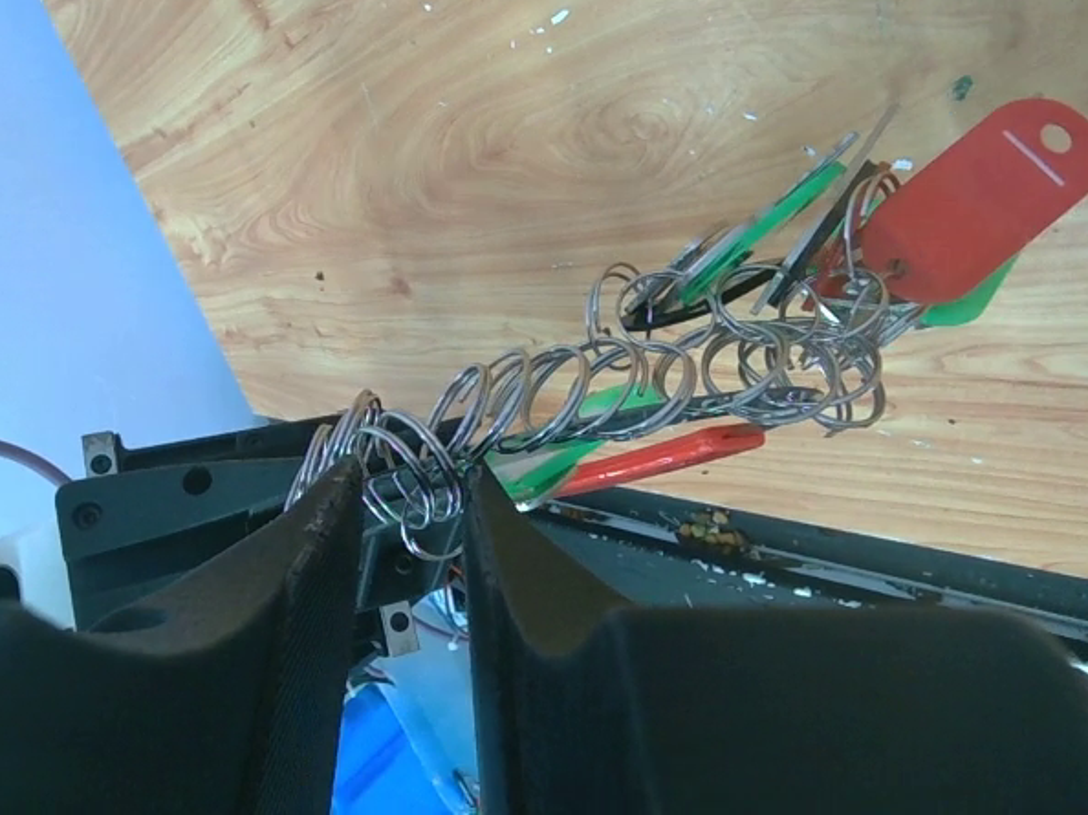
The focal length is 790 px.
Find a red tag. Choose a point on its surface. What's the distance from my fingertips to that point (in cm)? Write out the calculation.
Where the fingertips would meet: at (411, 474), depth ≈ 14.9 cm
Red tag: at (1019, 169), depth ≈ 13.6 cm
Forward = object depth − fingertip depth = 13.6 − 14.9 = -1.3 cm
Right of the fingertips ≈ 10.7 cm
Down from the fingertips ≈ -5.5 cm
Distance = √(forward² + right² + down²) = √((-1.3)² + 10.7² + (-5.5)²) = 12.1 cm
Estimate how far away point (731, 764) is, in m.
0.030
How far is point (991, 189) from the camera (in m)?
0.137
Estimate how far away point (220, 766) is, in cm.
5.7
